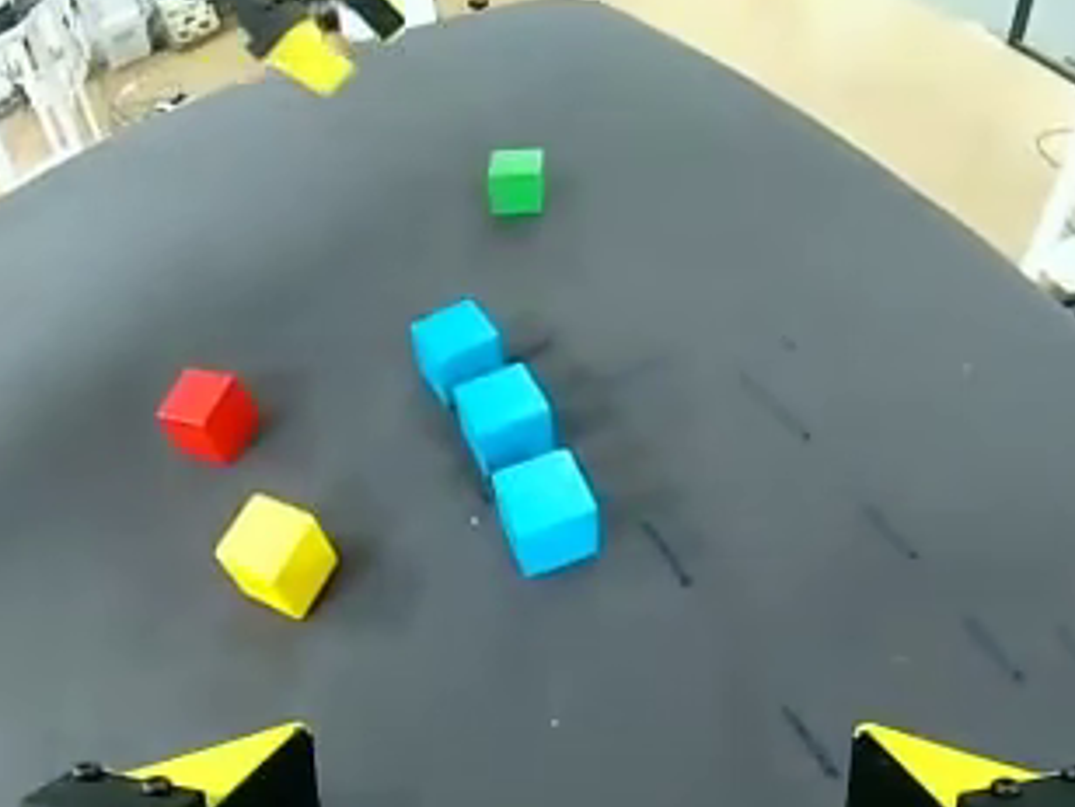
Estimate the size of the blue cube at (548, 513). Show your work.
Physical size ≈ 3.9 cm
Endpoints: (530, 462), (567, 564)
Size in pixels = √((567 − 530)² + (564 − 462)²) = 109 px
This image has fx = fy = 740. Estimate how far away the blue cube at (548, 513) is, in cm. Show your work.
Distance = focal length × physical size ÷ size in pixels = 740 × 3.9 ÷ 109 = 26.5 cm
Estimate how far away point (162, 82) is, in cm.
238.7
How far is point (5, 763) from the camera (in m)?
0.211
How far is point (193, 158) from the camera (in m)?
0.479
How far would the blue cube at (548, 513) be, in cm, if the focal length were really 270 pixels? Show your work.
Distance = focal length × physical size ÷ size in pixels = 270 × 3.9 ÷ 109 = 9.7 cm
